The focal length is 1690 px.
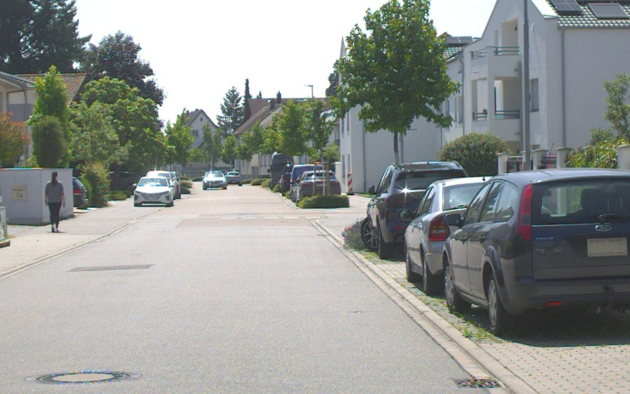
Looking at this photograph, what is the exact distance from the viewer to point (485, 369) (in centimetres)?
1389

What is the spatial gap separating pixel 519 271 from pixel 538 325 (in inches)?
31.6

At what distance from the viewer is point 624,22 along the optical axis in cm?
7244

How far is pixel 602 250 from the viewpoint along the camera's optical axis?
1465 centimetres

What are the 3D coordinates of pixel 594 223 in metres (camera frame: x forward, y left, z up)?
(16.52, -2.73, -0.26)

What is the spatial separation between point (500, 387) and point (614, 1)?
63882 mm

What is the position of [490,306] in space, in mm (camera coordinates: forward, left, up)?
(16409, -1709, -1059)

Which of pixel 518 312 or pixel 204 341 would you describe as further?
pixel 204 341

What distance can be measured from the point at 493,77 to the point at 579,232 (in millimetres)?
62954

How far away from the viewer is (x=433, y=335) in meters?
16.9

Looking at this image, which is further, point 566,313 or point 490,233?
point 490,233

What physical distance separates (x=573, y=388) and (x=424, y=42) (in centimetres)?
2274

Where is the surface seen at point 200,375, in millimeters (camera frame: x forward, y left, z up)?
(13255, 898, -1392)

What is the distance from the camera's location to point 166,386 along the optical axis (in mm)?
12614

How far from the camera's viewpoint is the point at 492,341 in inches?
622

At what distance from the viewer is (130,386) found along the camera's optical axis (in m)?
12.6

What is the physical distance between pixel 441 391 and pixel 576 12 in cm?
6279

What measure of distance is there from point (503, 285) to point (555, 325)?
72cm

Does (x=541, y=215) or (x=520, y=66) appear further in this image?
(x=520, y=66)

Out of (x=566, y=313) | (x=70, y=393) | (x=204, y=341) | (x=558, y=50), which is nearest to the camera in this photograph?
(x=70, y=393)

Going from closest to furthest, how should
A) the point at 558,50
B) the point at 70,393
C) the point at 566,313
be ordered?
the point at 70,393 < the point at 566,313 < the point at 558,50

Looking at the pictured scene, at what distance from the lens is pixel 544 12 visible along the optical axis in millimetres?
74162

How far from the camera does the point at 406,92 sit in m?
35.1
